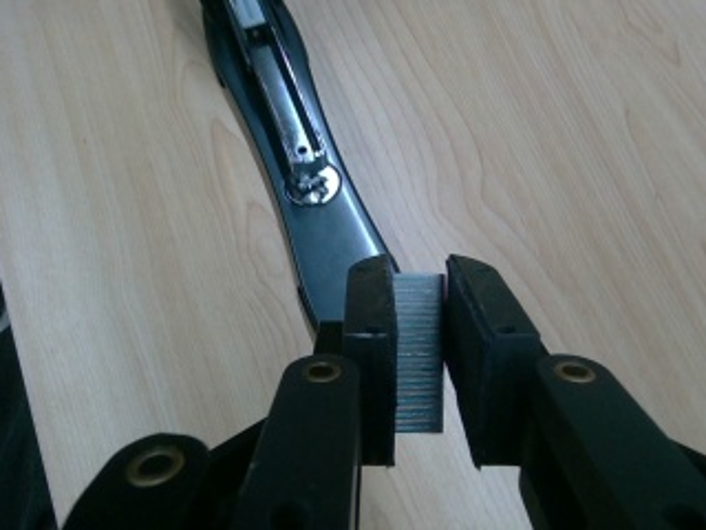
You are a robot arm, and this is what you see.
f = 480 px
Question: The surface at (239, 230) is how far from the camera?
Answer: 25.9cm

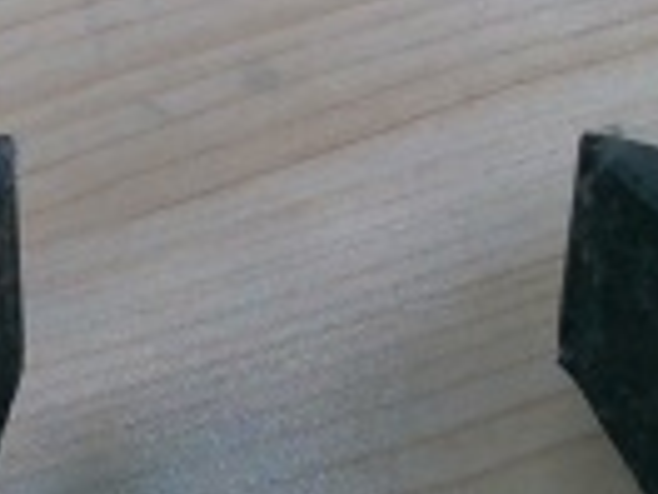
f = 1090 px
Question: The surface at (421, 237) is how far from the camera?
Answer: 14.5cm

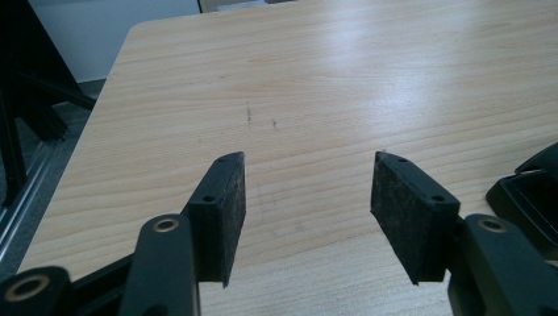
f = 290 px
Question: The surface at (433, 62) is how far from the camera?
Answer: 29.9cm

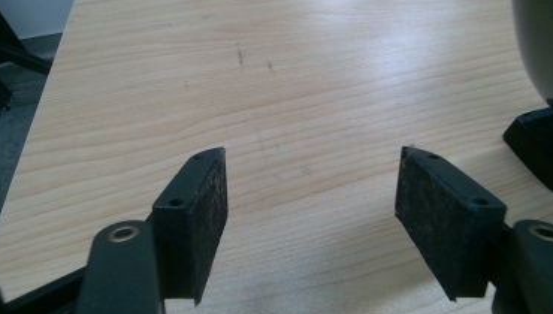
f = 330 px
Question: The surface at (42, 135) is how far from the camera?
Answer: 21.5cm

